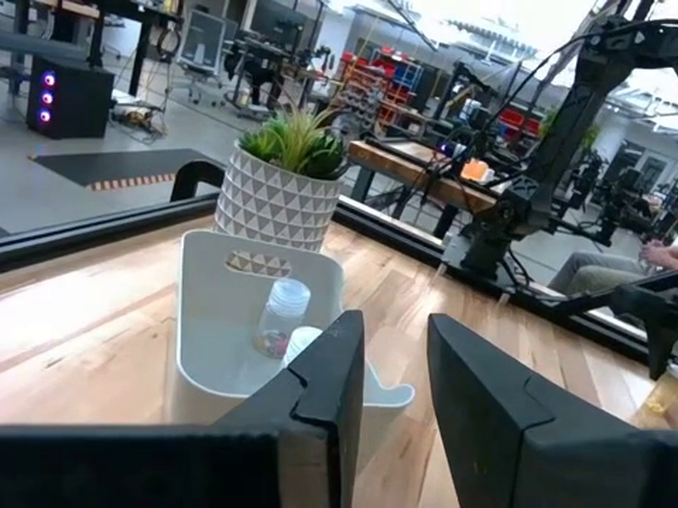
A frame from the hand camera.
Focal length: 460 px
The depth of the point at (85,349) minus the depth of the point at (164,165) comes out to -9.6 feet.
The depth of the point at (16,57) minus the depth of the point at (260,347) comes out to 10.0 feet.
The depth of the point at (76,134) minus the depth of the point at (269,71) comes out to -3.5 feet.
